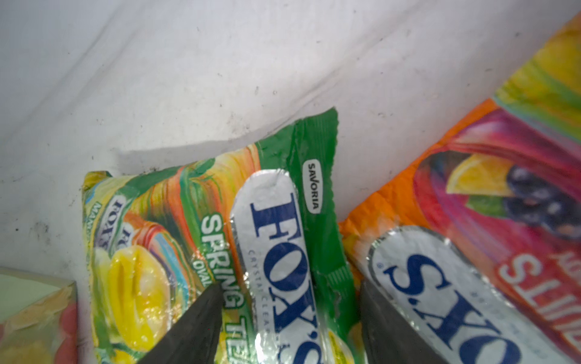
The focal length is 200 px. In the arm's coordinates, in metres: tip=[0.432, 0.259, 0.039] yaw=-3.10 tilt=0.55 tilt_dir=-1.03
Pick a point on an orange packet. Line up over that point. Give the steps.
Orange packet: pixel (471, 205)
Where the gripper would land: (288, 293)
Error right in the image ≈ 0.069 m
Error up in the image ≈ 0.042 m
Image right, in the arm's axes = (cos(yaw), sin(yaw)) = (cos(-3.10), sin(-3.10)) = (-0.999, -0.042)
Image up, in the arm's axes = (-sin(yaw), cos(yaw)) = (0.042, -0.999)
Move = error right × image right + error up × image up = 0.069 × (-0.999, -0.042) + 0.042 × (0.042, -0.999) = (-0.067, -0.045) m
Goal = tip + move = (0.432, 0.259) + (-0.067, -0.045) = (0.365, 0.214) m
Distance to move = √((-0.067)² + (-0.045)²) = 0.081 m
Already lined up (within 0.02 m)? 0.081 ≥ 0.02, so no
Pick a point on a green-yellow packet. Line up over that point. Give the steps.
Green-yellow packet: pixel (157, 252)
Where the gripper would land: (288, 293)
Error right in the image ≈ -0.056 m
Error up in the image ≈ 0.019 m
Image right, in the arm's axes = (cos(yaw), sin(yaw)) = (cos(-3.10), sin(-3.10)) = (-0.999, -0.042)
Image up, in the arm's axes = (-sin(yaw), cos(yaw)) = (0.042, -0.999)
Move = error right × image right + error up × image up = -0.056 × (-0.999, -0.042) + 0.019 × (0.042, -0.999) = (0.057, -0.017) m
Goal = tip + move = (0.432, 0.259) + (0.057, -0.017) = (0.489, 0.242) m
Distance to move = √(0.057² + (-0.017)²) = 0.059 m
Already lined up (within 0.02 m)? 0.059 ≥ 0.02, so no
